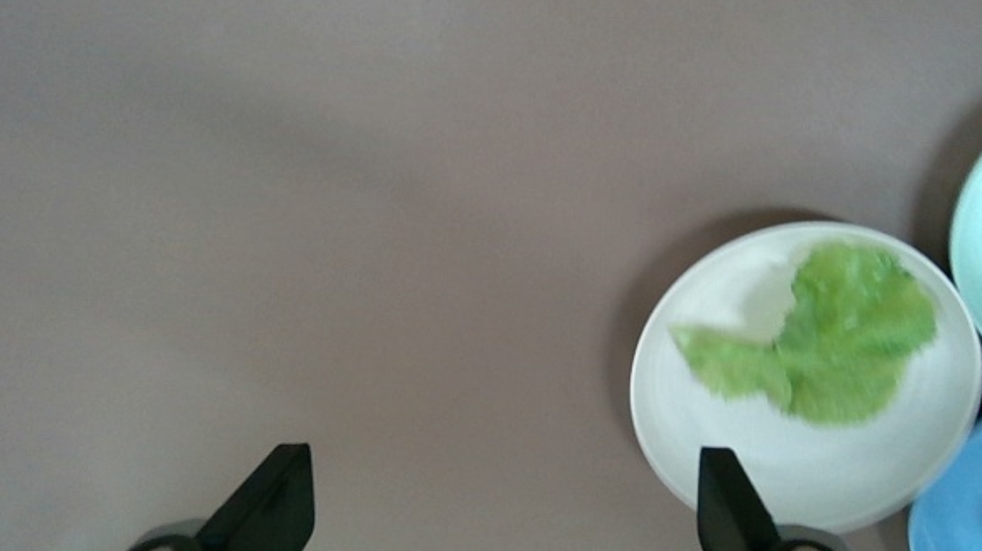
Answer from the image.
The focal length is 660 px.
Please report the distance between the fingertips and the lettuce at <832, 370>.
About 330 millimeters from the lettuce at <832, 370>.

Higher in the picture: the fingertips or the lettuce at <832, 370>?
In the picture, the lettuce at <832, 370> appears higher than the fingertips.

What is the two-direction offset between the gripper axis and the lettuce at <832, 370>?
Move 197 millimeters to the right and 49 millimeters down.

